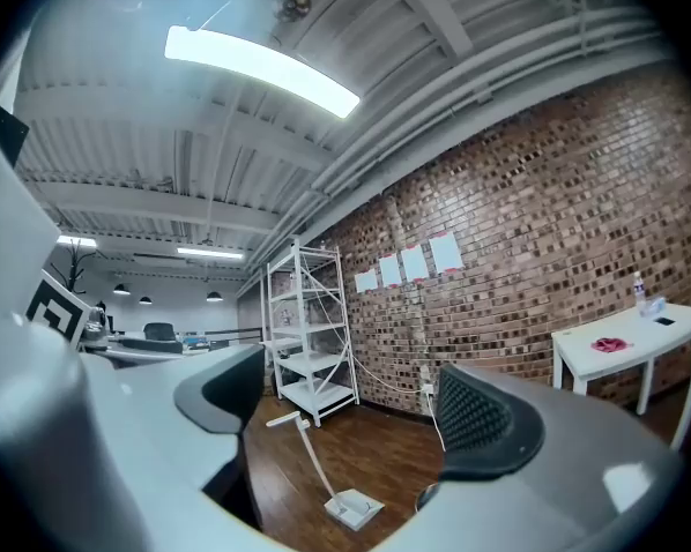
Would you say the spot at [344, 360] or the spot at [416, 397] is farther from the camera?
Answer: It would be the spot at [344, 360].
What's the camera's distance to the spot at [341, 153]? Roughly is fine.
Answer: 1.8 meters or so.
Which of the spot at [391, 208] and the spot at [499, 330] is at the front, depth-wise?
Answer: The spot at [499, 330], I think.
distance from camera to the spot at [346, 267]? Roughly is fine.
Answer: Depth: 2.1 meters.
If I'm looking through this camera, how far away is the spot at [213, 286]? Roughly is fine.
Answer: I'd estimate 4.9 meters.
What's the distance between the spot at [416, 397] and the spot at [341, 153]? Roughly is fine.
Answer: 2.7 meters or so.
